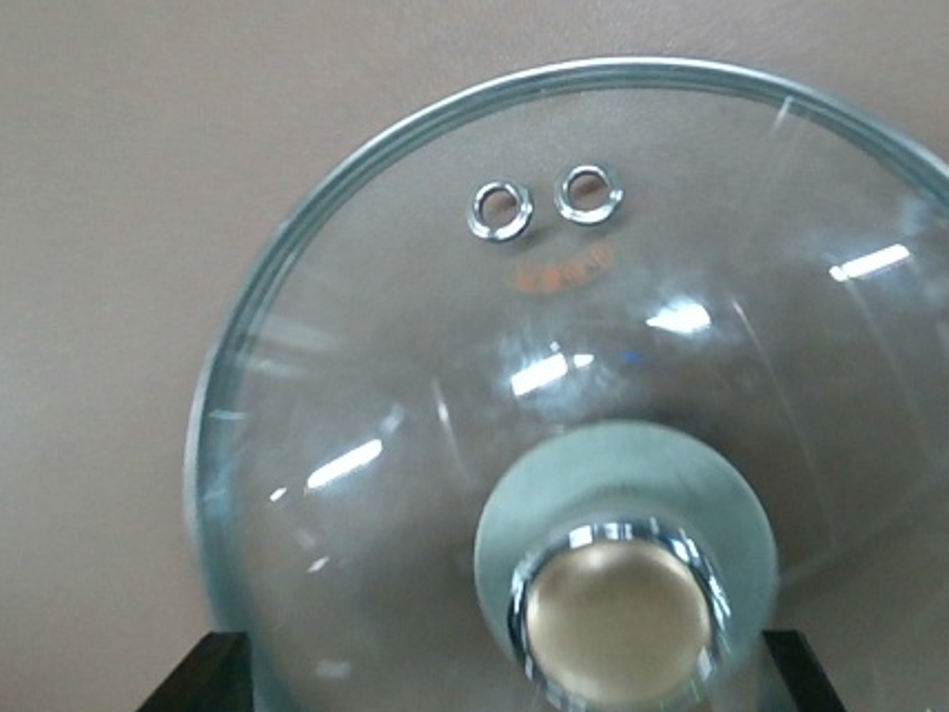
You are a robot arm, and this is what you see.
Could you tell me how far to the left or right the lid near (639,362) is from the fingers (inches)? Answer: 1.2 inches right.
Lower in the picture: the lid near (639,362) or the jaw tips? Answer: The jaw tips.
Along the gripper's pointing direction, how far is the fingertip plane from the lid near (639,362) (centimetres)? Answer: 6.4 centimetres.
